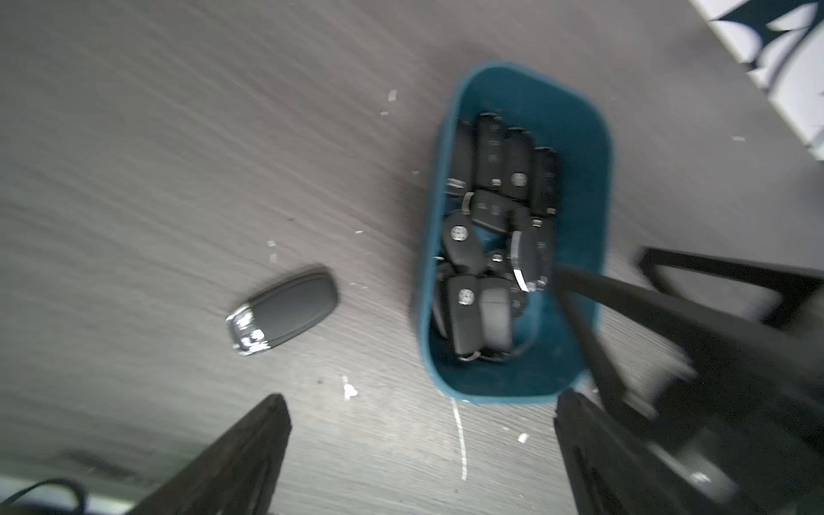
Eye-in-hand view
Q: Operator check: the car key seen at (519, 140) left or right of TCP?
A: Right
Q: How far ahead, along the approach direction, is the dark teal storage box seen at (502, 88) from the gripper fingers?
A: Around 213 mm
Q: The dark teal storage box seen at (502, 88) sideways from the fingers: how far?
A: Right: 71 mm
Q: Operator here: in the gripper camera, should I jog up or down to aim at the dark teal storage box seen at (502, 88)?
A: Up
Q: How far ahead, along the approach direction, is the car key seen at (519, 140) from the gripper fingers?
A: Around 234 mm
